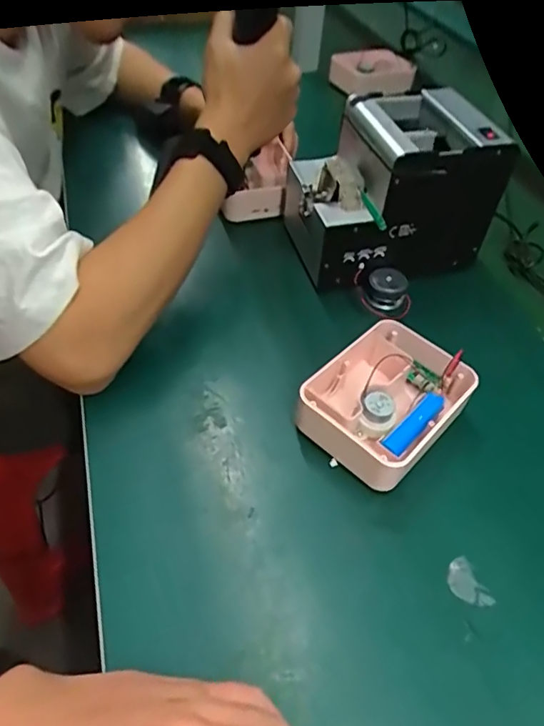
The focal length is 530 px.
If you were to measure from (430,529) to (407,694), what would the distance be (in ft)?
0.355

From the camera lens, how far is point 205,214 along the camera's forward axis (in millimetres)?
465

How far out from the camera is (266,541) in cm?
37.7

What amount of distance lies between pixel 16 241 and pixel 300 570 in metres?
0.296

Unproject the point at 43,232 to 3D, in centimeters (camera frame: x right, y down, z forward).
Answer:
(-16.3, -9.3, 38.0)

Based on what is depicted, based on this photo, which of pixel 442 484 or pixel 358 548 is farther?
pixel 442 484

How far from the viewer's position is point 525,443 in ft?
1.414

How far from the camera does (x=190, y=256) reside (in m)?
0.465

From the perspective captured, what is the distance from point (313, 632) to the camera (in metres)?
0.339

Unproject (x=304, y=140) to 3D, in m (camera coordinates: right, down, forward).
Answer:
(0.061, -0.417, 1.000)

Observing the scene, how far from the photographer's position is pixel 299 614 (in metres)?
0.345

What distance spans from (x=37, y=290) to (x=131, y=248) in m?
0.076

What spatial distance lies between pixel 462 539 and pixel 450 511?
0.021 meters

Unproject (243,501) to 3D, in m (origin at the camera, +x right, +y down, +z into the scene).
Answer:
(-0.021, 0.103, 0.396)

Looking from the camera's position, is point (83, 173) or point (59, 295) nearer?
point (59, 295)

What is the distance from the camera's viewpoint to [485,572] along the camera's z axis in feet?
1.208

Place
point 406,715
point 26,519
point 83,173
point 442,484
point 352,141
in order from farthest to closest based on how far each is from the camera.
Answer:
1. point 26,519
2. point 83,173
3. point 352,141
4. point 442,484
5. point 406,715

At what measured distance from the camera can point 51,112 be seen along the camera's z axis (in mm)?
606

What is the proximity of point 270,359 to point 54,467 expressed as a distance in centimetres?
42.1

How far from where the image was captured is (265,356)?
54.5 centimetres

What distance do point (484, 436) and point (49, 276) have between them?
35.6 cm

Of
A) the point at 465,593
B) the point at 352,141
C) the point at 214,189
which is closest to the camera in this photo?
the point at 465,593

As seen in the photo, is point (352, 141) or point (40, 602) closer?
point (352, 141)
